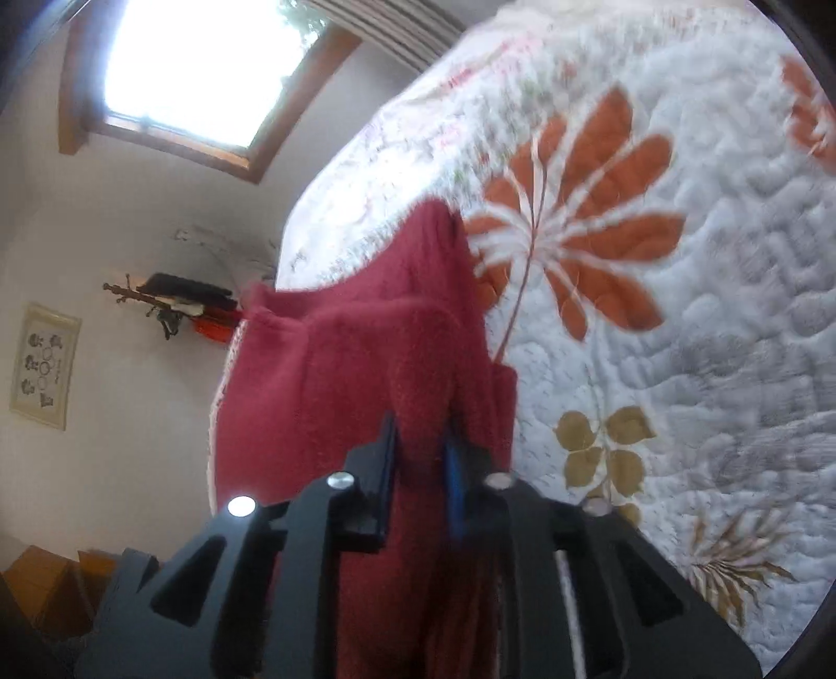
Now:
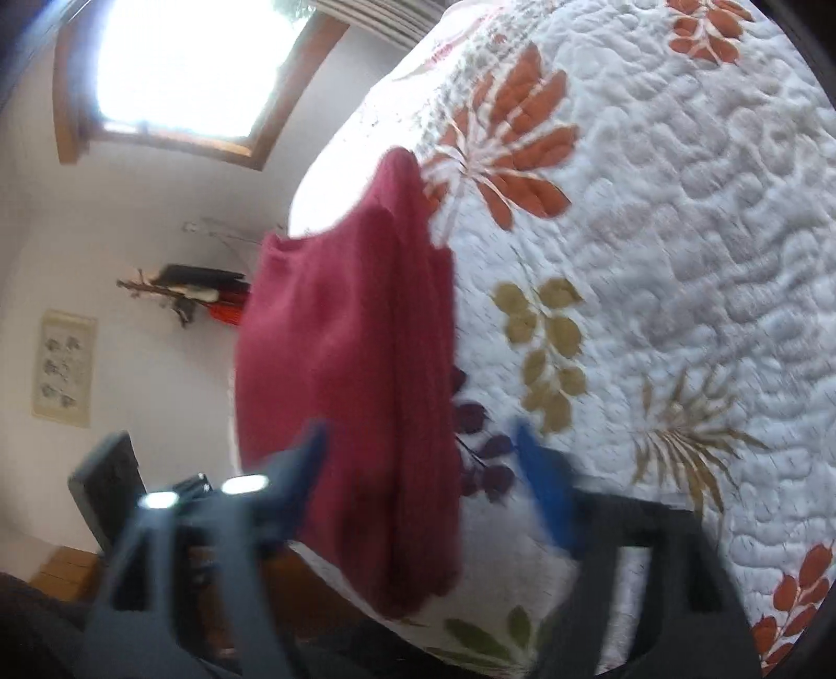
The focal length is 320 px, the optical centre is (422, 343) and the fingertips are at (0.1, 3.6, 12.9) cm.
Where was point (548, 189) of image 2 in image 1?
[635, 292]
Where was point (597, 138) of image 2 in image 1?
[709, 238]
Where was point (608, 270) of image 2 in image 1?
[694, 408]
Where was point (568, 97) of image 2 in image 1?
[674, 171]
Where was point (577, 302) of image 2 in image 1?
[648, 437]
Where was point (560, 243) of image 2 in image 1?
[641, 365]
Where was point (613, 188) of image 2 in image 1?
[719, 310]
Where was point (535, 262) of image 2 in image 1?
[608, 385]
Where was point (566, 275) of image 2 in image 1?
[641, 404]
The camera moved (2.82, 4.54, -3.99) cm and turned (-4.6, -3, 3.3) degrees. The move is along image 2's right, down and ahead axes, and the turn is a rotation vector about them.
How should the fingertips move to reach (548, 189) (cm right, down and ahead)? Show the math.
Same point in image 1: (635, 292)
Lens distortion: too large to triangulate
Depth by eye ≈ 13.6 cm
Right of the camera ≈ 6.2 cm
Down from the camera ≈ -7.6 cm
Offset = (right, down, depth) − fingertips = (6.2, -7.6, 13.6) − (0.1, 3.6, 12.9) = (6.1, -11.2, 0.7) cm
Between the fingers? no
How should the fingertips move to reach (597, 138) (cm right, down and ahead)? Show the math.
Same point in image 1: (709, 238)
Lens distortion: too large to triangulate
Depth by eye ≈ 11.3 cm
Right of the camera ≈ 8.4 cm
Down from the camera ≈ -9.9 cm
Offset = (right, down, depth) − fingertips = (8.4, -9.9, 11.3) − (0.1, 3.6, 12.9) = (8.3, -13.5, -1.6) cm
Between the fingers? no
